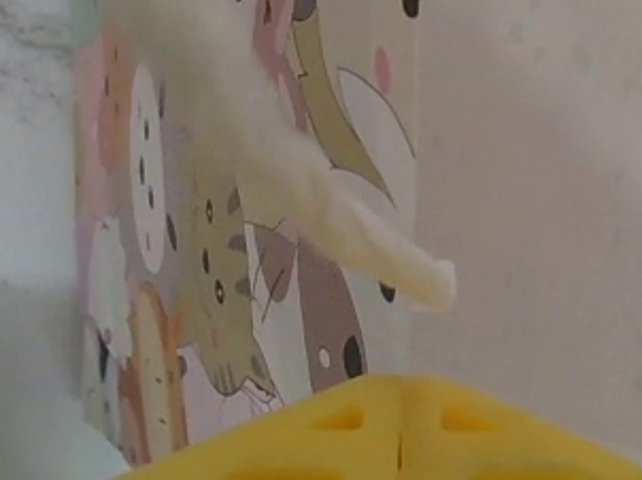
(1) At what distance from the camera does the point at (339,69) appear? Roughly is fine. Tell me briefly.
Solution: It's roughly 4 in from the lens.
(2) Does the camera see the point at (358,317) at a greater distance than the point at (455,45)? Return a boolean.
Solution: false
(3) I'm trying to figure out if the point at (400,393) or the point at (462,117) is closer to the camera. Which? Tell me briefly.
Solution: The point at (400,393) is nearer the lens.
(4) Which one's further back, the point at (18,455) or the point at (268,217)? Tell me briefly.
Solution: The point at (18,455) is the more distant one.
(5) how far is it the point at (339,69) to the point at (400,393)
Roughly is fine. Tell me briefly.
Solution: ~2 in
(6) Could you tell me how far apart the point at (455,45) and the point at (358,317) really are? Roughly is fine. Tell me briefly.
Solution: They're about 11 in apart.
